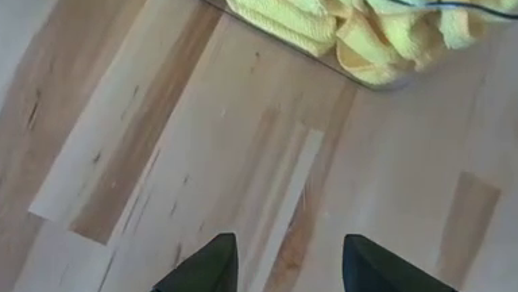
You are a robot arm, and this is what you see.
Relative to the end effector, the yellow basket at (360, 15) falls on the right.
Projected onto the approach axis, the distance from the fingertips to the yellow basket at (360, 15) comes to 138 millimetres.
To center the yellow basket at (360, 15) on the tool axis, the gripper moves 42 millimetres right and 59 millimetres up.
